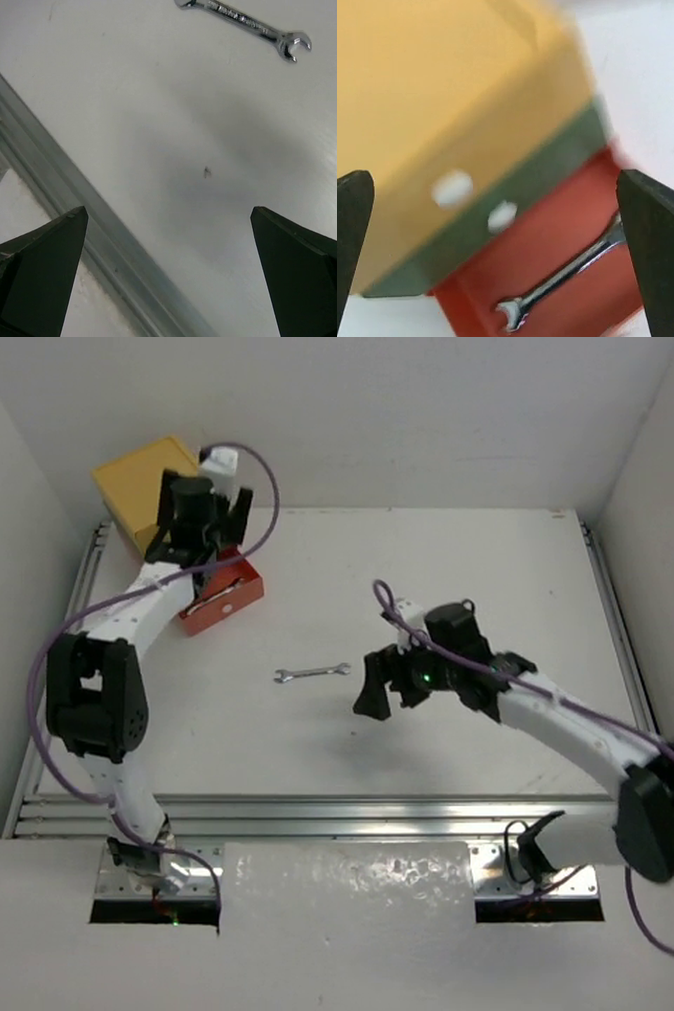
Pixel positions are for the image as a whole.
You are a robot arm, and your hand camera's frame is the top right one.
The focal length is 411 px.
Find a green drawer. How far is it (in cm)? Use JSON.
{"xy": [532, 181], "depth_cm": 26.8}
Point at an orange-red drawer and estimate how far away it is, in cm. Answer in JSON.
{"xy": [539, 243], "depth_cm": 37.1}
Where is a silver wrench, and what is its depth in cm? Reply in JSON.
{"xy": [563, 274], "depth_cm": 35.3}
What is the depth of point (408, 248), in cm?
23.1
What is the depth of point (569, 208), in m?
0.374
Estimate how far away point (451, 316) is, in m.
0.330
